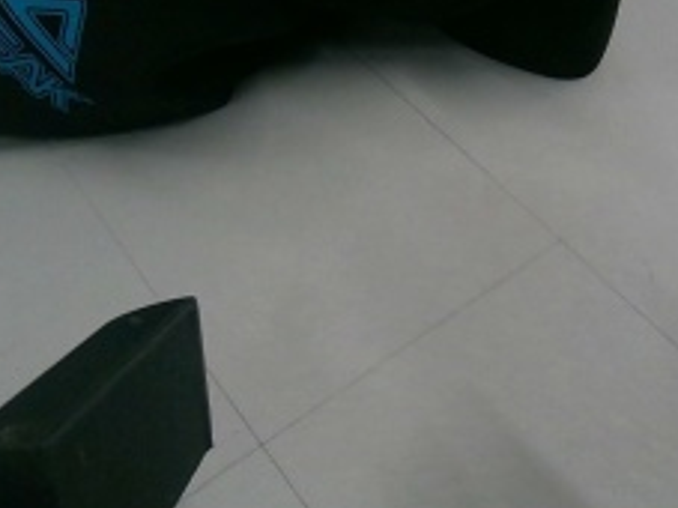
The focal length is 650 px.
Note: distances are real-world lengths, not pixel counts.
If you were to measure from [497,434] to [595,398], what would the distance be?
2.6 cm

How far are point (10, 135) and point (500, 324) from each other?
0.146 m

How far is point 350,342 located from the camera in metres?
0.158

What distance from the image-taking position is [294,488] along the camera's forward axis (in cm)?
13.9

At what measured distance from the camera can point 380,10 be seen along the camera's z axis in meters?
0.193

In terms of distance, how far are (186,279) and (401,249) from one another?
0.055m

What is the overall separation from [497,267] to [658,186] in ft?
0.198

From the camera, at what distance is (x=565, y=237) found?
0.573 feet

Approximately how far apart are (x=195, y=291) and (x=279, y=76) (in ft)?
0.263

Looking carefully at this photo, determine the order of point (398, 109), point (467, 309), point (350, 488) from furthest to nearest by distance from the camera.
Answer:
point (398, 109)
point (467, 309)
point (350, 488)

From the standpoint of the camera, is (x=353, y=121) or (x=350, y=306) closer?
(x=350, y=306)

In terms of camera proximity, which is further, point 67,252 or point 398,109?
point 398,109

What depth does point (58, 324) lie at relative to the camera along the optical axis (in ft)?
0.536

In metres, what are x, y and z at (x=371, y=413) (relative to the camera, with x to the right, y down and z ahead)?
(0.008, 0.037, 0.148)

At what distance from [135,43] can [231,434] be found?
0.102m

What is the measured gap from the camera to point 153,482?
0.079 m

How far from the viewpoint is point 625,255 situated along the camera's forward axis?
0.171 metres

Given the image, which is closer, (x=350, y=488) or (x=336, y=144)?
(x=350, y=488)

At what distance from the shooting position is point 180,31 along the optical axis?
178mm

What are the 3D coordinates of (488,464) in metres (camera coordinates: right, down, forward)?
(0.033, 0.047, 0.139)

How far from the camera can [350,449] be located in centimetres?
14.3

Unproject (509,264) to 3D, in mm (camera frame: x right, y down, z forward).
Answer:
(46, 3, 170)

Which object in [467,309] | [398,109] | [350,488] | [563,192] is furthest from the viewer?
[398,109]
